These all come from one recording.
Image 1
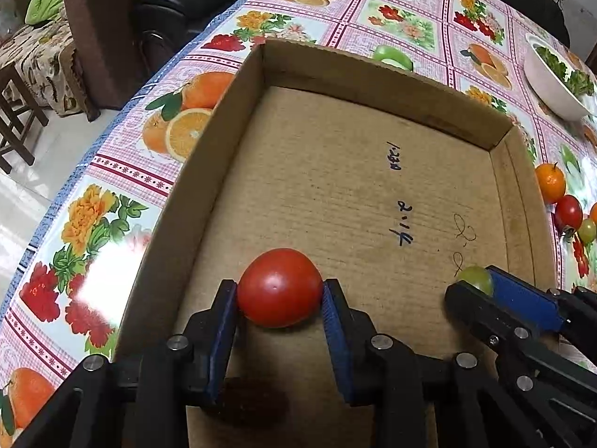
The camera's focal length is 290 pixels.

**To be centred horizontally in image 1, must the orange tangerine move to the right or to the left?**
Right

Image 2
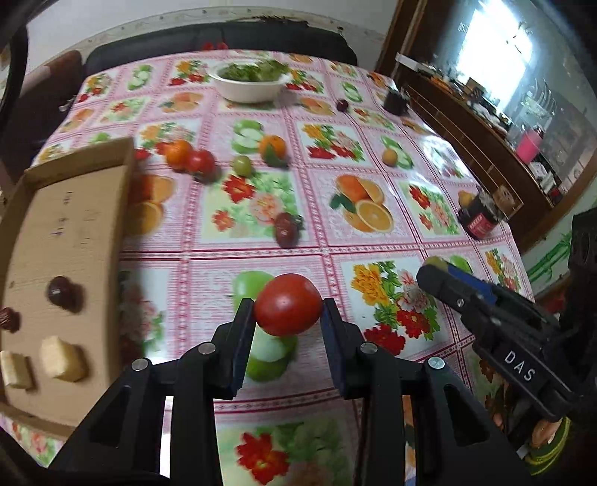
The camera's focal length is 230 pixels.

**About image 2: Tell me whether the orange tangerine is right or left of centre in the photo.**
Left

